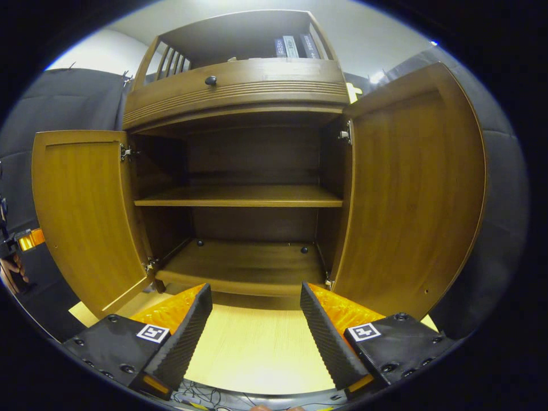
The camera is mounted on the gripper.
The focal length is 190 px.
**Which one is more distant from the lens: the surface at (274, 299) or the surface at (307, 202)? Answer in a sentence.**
The farther one is the surface at (274, 299).

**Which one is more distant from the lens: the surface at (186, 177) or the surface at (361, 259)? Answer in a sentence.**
The farther one is the surface at (186, 177).

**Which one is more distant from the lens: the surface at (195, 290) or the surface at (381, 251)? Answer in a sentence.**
The farther one is the surface at (381, 251).

